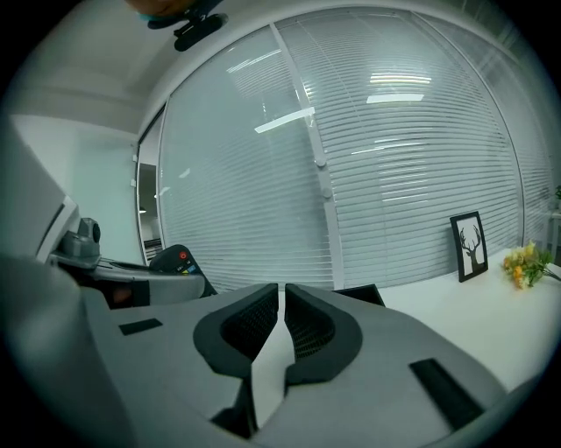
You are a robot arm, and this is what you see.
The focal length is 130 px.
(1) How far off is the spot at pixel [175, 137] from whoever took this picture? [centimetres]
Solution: 72.5 cm
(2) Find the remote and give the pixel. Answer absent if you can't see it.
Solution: [180, 261]
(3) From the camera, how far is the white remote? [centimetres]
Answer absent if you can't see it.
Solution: absent
